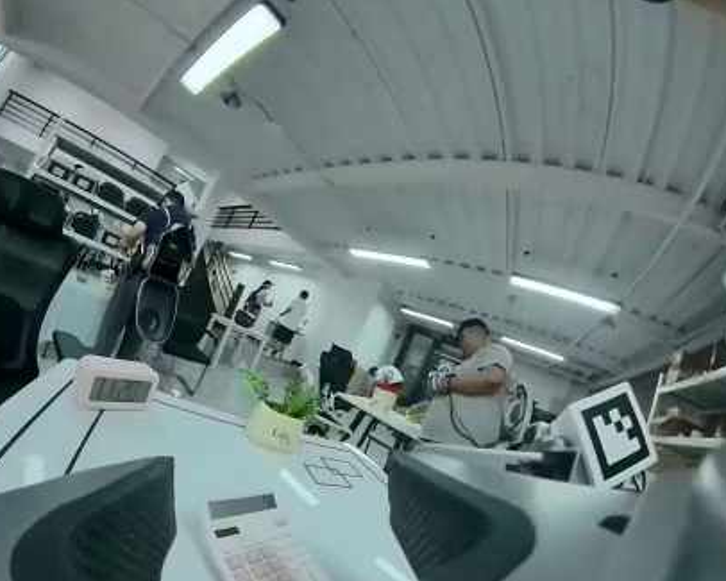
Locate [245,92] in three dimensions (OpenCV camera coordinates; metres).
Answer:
(-0.980, -1.946, 2.163)

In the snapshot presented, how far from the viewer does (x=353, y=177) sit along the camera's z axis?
9.713 ft

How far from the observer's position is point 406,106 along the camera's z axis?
202.0 centimetres

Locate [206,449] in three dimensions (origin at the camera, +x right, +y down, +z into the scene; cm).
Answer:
(-25.1, 26.5, 34.5)

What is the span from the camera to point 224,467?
1.073ft

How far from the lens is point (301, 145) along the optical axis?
283.4cm

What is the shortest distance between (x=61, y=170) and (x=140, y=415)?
10.198ft

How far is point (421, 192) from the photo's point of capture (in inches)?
117.34

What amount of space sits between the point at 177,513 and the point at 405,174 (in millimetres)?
2892

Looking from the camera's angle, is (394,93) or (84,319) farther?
(394,93)

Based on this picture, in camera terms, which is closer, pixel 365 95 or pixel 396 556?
pixel 396 556

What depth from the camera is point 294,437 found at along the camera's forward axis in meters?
0.499

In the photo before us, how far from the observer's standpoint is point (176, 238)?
155.2cm

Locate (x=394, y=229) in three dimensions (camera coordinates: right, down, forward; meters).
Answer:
(0.457, -0.870, 3.975)

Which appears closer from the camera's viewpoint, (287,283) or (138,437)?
(138,437)

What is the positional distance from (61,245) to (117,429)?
855 mm

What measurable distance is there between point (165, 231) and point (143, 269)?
0.968 ft

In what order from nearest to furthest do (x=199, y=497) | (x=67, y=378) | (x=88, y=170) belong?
(x=199, y=497) → (x=67, y=378) → (x=88, y=170)

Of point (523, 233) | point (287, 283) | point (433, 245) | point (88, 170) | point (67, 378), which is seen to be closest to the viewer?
point (67, 378)

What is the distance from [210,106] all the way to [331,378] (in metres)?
3.483

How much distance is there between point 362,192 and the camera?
3.324 m

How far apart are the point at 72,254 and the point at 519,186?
112.76 inches

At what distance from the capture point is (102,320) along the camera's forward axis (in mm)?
1379
